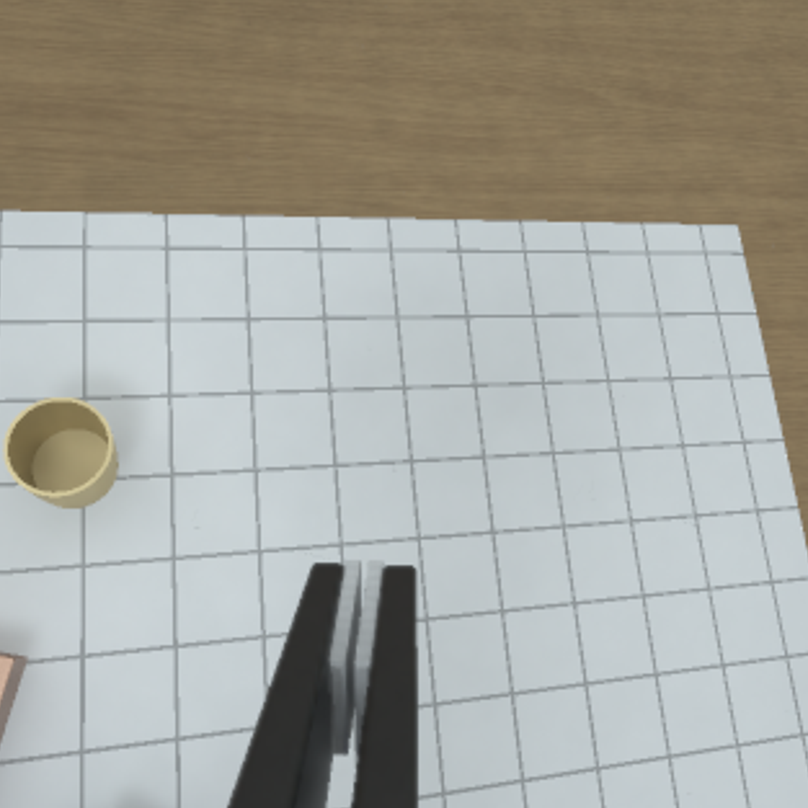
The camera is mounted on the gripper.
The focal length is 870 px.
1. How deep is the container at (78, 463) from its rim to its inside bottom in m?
0.056
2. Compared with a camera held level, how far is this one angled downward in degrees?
71
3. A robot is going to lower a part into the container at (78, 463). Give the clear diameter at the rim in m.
0.048
